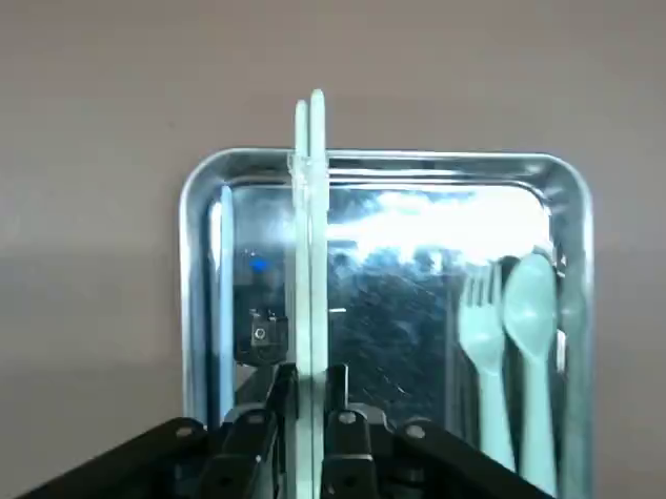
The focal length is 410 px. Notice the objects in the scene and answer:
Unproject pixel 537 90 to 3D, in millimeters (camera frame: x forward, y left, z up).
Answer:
(230, -116, 90)

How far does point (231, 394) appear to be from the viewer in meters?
0.201

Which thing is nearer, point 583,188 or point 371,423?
point 371,423

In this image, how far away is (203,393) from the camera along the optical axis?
190 millimetres

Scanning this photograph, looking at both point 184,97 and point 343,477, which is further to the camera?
point 184,97

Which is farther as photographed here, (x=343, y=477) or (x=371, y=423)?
(x=371, y=423)

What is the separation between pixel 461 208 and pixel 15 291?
0.225 meters

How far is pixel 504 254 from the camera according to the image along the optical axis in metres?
0.222

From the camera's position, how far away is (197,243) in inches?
7.63

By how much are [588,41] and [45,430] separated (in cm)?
35.6

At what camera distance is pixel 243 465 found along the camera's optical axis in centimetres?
8.2

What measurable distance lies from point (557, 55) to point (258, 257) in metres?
0.204

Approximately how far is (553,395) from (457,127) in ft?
0.512

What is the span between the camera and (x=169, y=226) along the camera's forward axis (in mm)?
203

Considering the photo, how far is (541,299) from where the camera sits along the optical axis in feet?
0.716

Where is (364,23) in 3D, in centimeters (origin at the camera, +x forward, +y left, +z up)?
(21.8, -1.7, 12.1)

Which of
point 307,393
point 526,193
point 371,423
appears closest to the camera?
point 371,423

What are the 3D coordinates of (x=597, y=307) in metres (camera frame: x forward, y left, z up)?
(0.233, -0.152, -0.033)

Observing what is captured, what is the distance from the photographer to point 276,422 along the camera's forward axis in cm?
11.2

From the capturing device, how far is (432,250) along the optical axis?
216 mm

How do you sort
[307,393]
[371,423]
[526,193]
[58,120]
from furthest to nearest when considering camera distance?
[526,193] > [58,120] > [307,393] > [371,423]

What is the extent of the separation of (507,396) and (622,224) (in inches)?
4.81

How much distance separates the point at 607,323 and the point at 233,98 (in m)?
0.243
